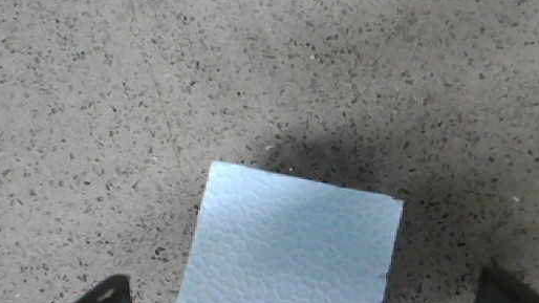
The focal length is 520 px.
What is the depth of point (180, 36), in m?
0.23
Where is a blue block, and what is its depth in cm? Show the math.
Location: (281, 296)
Edges: (190, 257), (382, 302)
Apparent size = sqrt((382 - 190)^2 + (302 - 257)^2) = 197 px
Real size ≈ 5.8 cm
Depth = focal length * real size / apparent size = 520 * 5.8 / 197 = 15.3 cm
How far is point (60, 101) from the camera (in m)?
0.23
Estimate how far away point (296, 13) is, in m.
0.23
